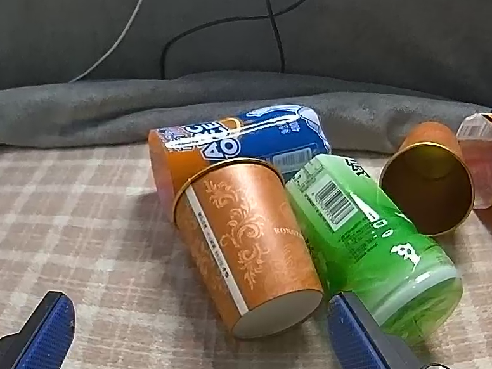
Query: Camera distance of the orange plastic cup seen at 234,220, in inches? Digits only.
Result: 7.8
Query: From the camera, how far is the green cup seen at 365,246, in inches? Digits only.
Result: 7.3
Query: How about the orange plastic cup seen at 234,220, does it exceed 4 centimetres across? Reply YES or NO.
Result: YES
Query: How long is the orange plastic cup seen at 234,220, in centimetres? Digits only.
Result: 9.9
